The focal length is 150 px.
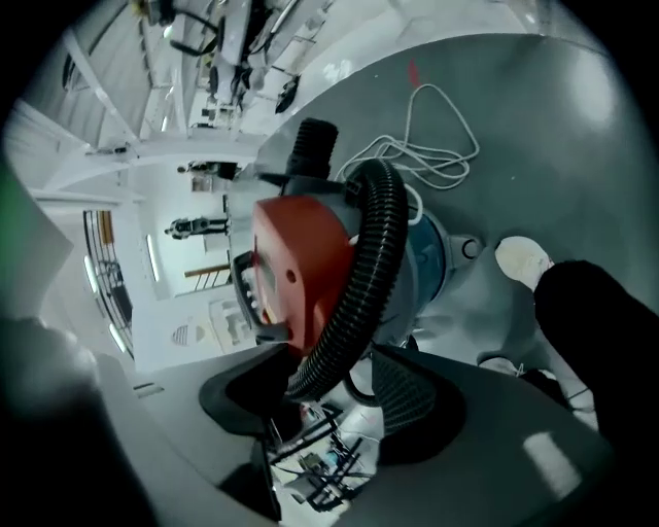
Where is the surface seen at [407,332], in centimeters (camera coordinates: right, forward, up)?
(9.7, 17.4, -8.1)

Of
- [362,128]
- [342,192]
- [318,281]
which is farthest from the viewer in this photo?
[362,128]

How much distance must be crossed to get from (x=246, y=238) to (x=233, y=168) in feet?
3.739

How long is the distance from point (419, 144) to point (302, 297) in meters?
0.525

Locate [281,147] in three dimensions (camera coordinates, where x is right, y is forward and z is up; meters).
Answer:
(-0.344, 0.928, 0.865)

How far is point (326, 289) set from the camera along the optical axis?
12.5 cm

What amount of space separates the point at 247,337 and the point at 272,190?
2519 millimetres

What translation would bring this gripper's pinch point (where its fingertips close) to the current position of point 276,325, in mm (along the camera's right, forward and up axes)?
(-50, 50, -9)

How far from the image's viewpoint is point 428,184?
36.0 cm

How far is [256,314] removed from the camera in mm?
160

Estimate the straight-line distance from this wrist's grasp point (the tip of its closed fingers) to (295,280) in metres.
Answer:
0.051

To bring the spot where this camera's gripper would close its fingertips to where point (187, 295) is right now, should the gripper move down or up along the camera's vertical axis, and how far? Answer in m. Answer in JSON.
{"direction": "down", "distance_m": 0.403}

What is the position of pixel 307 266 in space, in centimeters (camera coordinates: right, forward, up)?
(-1.7, 11.7, 0.1)

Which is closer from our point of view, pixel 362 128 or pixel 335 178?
pixel 362 128

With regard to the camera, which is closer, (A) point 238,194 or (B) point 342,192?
(B) point 342,192

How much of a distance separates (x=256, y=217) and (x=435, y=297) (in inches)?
15.96

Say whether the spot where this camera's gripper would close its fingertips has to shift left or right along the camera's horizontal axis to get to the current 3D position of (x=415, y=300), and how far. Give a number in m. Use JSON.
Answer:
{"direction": "right", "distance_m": 0.103}

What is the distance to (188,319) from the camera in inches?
79.10

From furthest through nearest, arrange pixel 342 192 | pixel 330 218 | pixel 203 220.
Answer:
pixel 203 220
pixel 342 192
pixel 330 218

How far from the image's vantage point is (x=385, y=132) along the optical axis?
1.330 ft

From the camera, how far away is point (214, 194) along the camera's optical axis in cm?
357.8

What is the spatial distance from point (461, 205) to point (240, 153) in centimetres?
176.5

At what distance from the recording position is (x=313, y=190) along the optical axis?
0.181 metres

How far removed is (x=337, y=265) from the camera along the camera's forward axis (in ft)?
0.410

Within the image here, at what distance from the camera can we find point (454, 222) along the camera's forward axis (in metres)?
0.334

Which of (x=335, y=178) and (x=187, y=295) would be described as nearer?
(x=335, y=178)

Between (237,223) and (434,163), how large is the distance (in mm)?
3178
